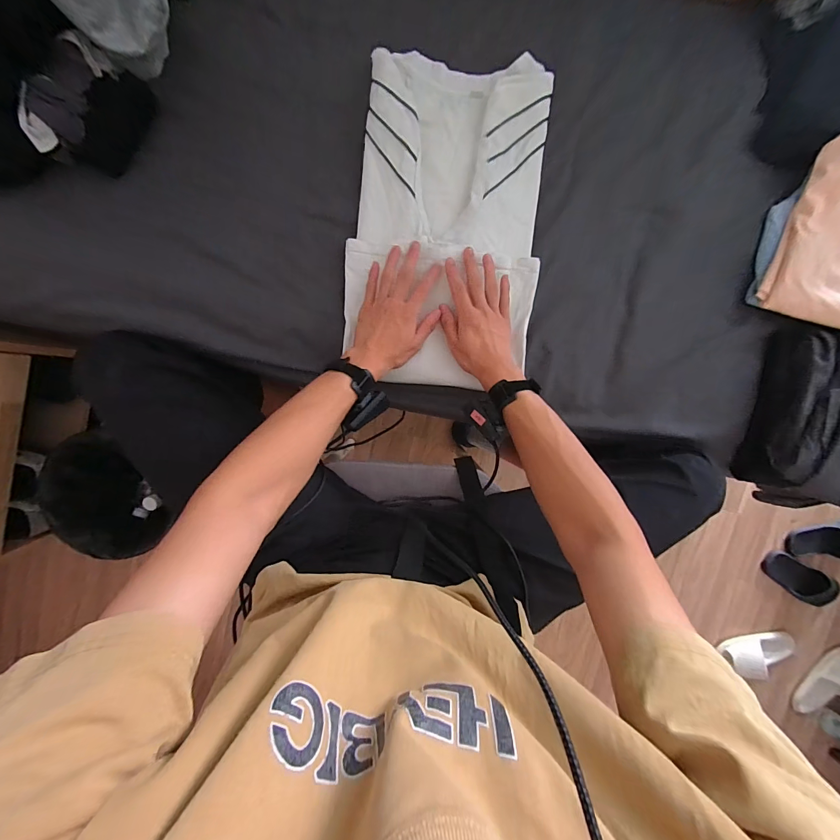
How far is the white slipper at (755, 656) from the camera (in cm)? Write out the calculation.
Opposite edges: (716, 648), (795, 648)
True span across the view ~ 24.0 cm
Apparent span = 795 - 716 = 79 px
Focal length ~ 360 px
Distance from the camera = focal length * true span / apparent span = 360 * 24.0 / 79 = 109.4 cm
